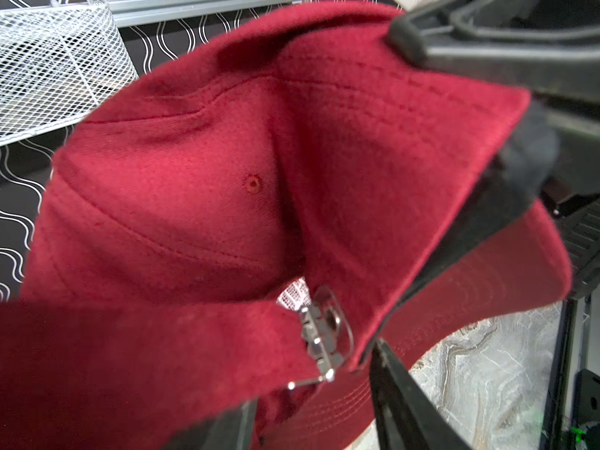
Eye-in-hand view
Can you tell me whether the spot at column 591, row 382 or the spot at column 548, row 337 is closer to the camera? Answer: the spot at column 591, row 382
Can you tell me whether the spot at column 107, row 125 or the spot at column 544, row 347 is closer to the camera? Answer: the spot at column 107, row 125
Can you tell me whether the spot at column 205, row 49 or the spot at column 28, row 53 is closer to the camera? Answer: the spot at column 205, row 49
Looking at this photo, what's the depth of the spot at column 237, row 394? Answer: 6.7 centimeters
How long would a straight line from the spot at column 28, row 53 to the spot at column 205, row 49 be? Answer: 32.9 centimeters
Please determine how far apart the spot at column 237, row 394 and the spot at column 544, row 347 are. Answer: 53.5 centimeters
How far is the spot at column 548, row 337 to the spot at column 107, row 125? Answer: 59.9 centimeters
